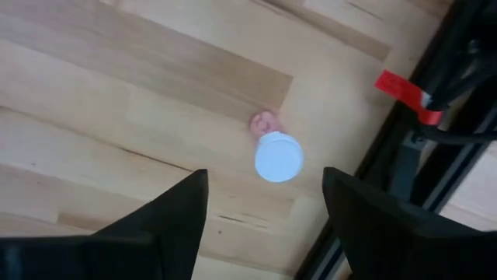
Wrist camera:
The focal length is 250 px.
what's the side-to-side gap from the fingers to the white cap
0.7 centimeters right

Work out how far the white cap is from the camera's viewpoint.
Approx. 13.6 centimeters

